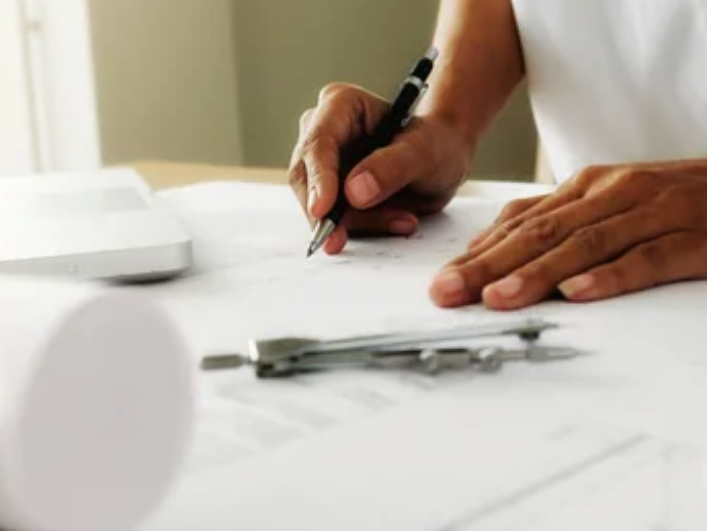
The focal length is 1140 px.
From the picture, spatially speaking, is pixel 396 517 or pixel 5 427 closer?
pixel 5 427

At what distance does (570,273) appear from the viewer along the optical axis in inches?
21.3

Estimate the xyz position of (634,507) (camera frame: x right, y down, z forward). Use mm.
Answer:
(73, 62, 298)

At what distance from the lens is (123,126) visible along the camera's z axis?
1.87m

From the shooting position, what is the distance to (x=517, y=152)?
6.69 feet

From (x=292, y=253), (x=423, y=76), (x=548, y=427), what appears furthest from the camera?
(x=423, y=76)

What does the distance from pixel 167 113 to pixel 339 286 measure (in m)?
1.42

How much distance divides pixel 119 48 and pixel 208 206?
1099mm

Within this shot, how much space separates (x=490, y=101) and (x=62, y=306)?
0.75 metres

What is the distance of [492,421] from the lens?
36cm

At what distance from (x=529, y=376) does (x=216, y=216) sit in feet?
1.36

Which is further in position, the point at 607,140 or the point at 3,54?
the point at 3,54

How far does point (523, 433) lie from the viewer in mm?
353

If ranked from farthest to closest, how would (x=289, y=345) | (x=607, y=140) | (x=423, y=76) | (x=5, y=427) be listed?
(x=607, y=140) → (x=423, y=76) → (x=289, y=345) → (x=5, y=427)

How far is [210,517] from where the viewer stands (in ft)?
0.98

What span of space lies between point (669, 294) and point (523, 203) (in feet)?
0.39

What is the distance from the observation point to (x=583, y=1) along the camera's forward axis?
0.98m

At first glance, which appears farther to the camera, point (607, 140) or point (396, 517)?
point (607, 140)

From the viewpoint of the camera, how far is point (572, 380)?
41 centimetres

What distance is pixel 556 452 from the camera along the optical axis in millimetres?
337

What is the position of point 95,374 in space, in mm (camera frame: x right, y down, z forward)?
(-58, 24, 254)

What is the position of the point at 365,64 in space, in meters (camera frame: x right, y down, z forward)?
(0.02, -0.36, 2.04)

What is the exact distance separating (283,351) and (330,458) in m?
0.09
